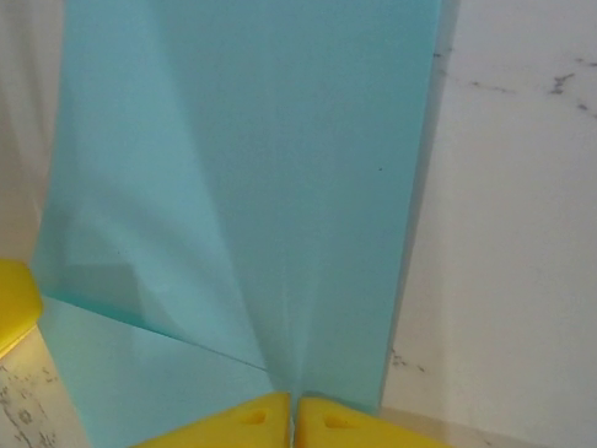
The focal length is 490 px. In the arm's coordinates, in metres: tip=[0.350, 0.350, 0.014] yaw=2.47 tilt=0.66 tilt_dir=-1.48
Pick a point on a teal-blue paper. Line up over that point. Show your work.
Teal-blue paper: pixel (243, 81)
Where the gripper would land: (301, 417)
Error right in the picture: about -0.012 m
Error up in the picture: about 0.067 m
Picture right, in the arm's axes = (cos(yaw), sin(yaw)) = (cos(2.47), sin(2.47)) = (-0.783, 0.622)
Picture up, in the arm's axes = (-sin(yaw), cos(yaw)) = (-0.622, -0.783)
Move = error right * picture right + error up * picture up = -0.012 * (-0.783, 0.622) + 0.067 * (-0.622, -0.783) = (-0.032, -0.060) m
New position = tip + move = (0.350, 0.350) + (-0.032, -0.060) = (0.318, 0.290) m
Length of the move = sqrt((-0.032)^2 + (-0.060)^2) = 0.068 m
Lined up before moving (within 0.02 m)? 0.068 >= 0.02, so no
